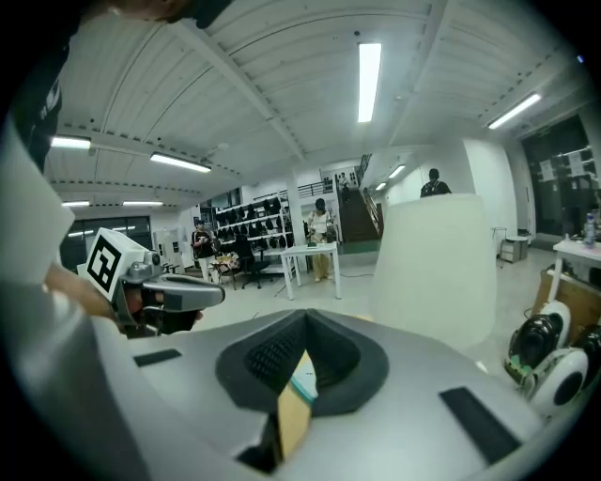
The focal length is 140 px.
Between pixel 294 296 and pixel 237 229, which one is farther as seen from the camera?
pixel 237 229

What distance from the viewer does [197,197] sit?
4.105 meters

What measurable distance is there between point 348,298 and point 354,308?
278 millimetres

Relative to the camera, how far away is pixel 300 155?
117.48 inches

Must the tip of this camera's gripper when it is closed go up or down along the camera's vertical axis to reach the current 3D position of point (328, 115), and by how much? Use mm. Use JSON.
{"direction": "up", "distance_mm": 2146}

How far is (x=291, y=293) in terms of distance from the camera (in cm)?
214.0

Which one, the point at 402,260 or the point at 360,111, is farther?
the point at 360,111

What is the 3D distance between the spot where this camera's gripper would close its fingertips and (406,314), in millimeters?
138

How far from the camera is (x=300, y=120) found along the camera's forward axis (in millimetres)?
2040

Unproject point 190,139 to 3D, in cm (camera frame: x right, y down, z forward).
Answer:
(-203.0, -173.4, 176.5)

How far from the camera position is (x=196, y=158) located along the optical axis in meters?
2.364

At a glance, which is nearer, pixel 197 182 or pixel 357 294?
pixel 357 294

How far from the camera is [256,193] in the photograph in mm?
5445

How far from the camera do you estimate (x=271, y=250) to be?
323.8 cm

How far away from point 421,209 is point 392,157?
16.274 ft

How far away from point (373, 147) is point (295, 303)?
3673 millimetres

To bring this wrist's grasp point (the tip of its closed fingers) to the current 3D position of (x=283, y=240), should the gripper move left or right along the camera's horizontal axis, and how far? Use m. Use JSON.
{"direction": "left", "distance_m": 0.496}

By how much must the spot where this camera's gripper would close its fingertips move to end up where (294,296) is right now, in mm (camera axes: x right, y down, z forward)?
(-183, 911, 2135)

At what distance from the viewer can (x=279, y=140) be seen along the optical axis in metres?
2.547

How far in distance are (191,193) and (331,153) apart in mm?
4634

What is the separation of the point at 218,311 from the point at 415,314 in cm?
261.1

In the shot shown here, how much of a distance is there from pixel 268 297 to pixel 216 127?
301.6 centimetres

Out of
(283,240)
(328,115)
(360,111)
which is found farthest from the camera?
(283,240)

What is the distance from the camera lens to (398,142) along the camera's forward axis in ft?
8.534

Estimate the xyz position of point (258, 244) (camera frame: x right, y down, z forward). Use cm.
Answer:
(-113.1, 15.6, 329.3)

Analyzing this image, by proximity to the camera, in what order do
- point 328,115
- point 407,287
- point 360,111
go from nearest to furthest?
point 407,287 → point 360,111 → point 328,115

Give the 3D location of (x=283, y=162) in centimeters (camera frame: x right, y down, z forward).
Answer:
(-59.6, -197.0, 342.5)
